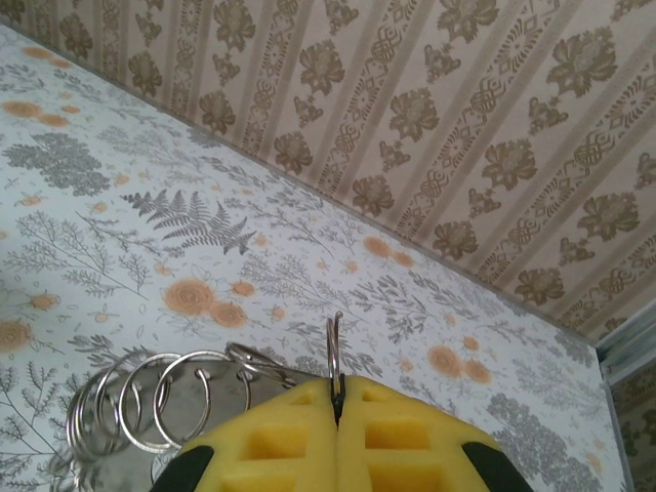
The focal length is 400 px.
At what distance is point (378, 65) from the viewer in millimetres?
517

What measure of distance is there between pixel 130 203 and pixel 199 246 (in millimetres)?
98

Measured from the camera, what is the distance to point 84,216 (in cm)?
41.9

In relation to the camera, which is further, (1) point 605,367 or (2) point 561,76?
(1) point 605,367

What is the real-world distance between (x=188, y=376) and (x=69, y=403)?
8.3 cm

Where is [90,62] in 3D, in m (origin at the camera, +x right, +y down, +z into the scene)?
(-0.414, -0.316, 0.682)

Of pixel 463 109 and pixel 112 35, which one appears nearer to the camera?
pixel 463 109

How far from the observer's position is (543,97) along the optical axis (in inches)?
18.48

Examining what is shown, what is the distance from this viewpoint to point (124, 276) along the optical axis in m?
0.38

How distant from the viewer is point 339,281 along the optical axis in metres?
0.48

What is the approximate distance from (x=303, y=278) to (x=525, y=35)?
372 mm

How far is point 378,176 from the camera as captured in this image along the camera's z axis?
59.5 centimetres

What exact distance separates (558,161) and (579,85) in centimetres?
9.0

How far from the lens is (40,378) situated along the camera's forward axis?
0.29m

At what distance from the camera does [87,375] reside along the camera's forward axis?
30.7cm

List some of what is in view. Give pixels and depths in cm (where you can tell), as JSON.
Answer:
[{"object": "patterned wall", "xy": [461, 103], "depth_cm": 50.5}, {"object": "keyring", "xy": [333, 343]}]

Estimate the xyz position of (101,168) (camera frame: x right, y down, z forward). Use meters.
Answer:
(-0.279, -0.094, 0.483)

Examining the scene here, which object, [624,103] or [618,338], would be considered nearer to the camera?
[624,103]
